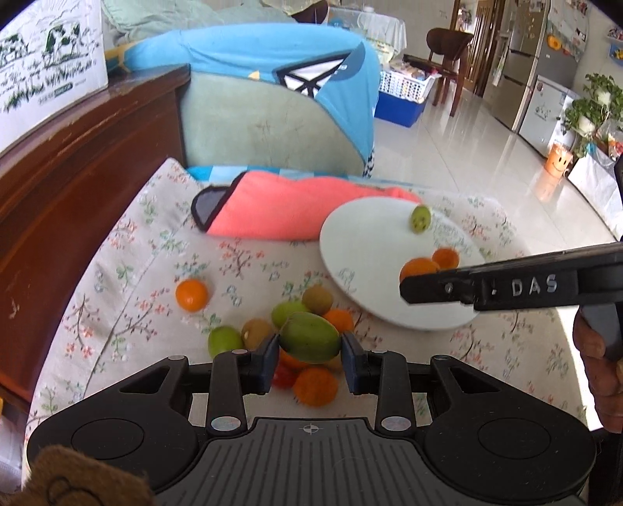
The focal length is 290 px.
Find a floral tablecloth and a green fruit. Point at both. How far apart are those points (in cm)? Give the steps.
Floral tablecloth: pixel (129, 280), depth ≈ 27.1 cm
Green fruit: pixel (309, 336), depth ≈ 14.4 cm
Difference across the image ≈ 19.9 cm
Depth difference = 27.1 − 14.4 = 12.7 cm
Total distance = √(difference across the image² + depth difference²) = √(19.9² + 12.7²) = 23.6 cm
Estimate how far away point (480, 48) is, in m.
2.994
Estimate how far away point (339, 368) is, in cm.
21.9
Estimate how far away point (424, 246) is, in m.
0.342
